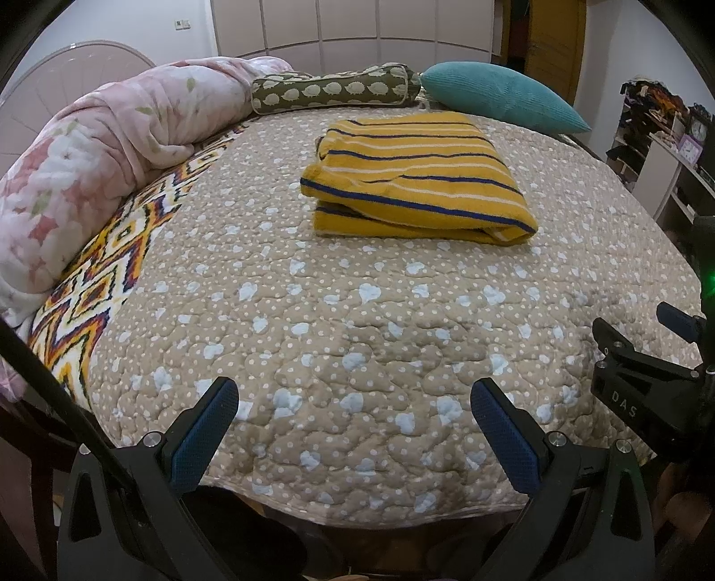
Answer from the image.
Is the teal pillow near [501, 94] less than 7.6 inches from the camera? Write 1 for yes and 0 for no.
0

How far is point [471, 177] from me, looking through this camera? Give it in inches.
8.6

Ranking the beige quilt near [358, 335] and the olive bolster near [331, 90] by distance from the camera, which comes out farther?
olive bolster

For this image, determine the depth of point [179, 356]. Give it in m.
0.165

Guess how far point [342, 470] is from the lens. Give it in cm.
13.2

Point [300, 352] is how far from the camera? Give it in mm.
172

